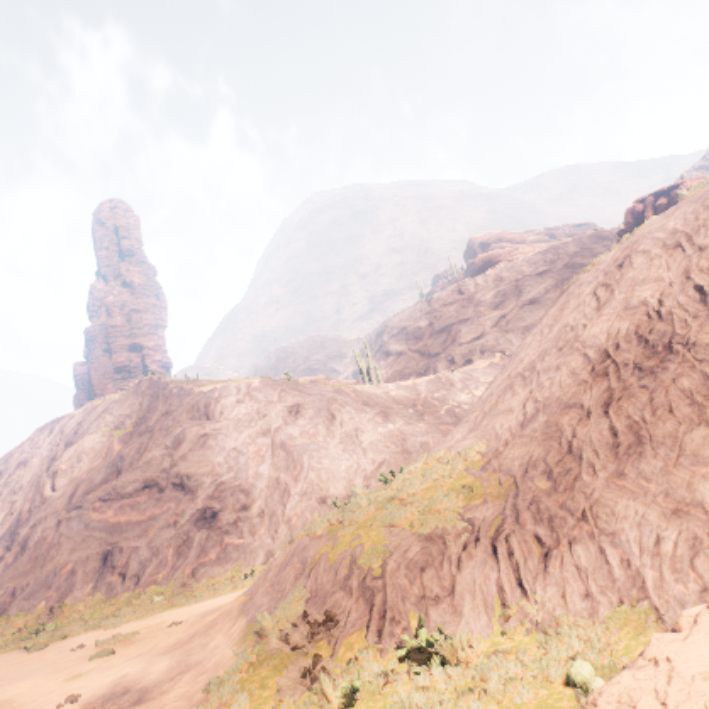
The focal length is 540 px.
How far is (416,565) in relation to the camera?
32.6 ft

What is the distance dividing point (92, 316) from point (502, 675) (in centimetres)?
6787

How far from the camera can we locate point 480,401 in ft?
63.3

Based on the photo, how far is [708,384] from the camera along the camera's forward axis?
9.42 m

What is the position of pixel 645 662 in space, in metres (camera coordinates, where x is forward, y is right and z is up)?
(3.01, 1.58, -1.68)

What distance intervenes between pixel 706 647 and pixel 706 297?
994cm

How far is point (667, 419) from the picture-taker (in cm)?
950

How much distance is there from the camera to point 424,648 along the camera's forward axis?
8.43 meters

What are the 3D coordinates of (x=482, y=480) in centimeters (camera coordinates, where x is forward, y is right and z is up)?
(1202, 280, -278)

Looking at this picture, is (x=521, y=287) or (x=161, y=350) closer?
(x=521, y=287)

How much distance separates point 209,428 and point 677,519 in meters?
24.1

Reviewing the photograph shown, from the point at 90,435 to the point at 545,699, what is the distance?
37.4 m

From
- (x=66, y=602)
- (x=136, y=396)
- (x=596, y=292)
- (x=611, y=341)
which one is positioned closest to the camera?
(x=611, y=341)

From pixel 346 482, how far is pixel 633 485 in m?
18.0

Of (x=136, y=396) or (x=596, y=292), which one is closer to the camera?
(x=596, y=292)

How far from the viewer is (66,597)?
77.6ft

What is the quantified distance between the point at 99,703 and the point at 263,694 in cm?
420

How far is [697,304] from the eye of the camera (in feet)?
35.9

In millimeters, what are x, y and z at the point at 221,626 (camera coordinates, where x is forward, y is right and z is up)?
(13171, -3217, -6539)

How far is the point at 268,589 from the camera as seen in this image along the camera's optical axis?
13.4 m

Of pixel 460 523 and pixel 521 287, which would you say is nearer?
pixel 460 523

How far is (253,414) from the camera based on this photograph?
2998cm

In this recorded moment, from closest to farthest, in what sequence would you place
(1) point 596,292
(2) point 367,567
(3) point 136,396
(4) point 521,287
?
(2) point 367,567 → (1) point 596,292 → (3) point 136,396 → (4) point 521,287
